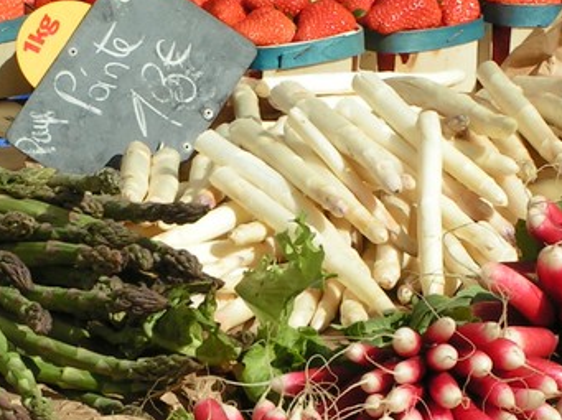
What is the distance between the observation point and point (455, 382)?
2848mm

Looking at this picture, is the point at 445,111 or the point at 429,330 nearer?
the point at 429,330

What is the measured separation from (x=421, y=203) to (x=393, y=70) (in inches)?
36.3

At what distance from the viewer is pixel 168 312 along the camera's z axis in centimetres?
307

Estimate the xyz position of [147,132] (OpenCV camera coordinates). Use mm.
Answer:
(-311, -180, 3849)

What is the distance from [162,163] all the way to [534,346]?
43.3 inches

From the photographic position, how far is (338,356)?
2.95 meters

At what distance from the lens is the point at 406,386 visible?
2.84m

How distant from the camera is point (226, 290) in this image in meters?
3.33

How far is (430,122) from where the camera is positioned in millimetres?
3505

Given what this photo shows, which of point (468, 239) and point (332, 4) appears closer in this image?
point (468, 239)

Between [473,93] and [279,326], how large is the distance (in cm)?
132

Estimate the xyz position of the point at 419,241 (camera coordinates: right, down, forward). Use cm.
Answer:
(29, 7, 343)

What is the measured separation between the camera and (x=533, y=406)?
2811mm

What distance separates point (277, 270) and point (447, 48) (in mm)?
1357

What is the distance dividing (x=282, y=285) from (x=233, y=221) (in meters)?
0.35

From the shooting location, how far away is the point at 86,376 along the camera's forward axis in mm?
3023

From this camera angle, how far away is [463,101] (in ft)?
12.2

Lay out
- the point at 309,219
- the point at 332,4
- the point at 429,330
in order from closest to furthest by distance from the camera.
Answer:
the point at 429,330 < the point at 309,219 < the point at 332,4

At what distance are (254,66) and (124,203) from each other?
1054 mm

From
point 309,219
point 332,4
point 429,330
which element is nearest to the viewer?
point 429,330

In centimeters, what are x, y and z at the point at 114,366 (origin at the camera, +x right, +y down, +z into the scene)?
(-31, 29, 301)
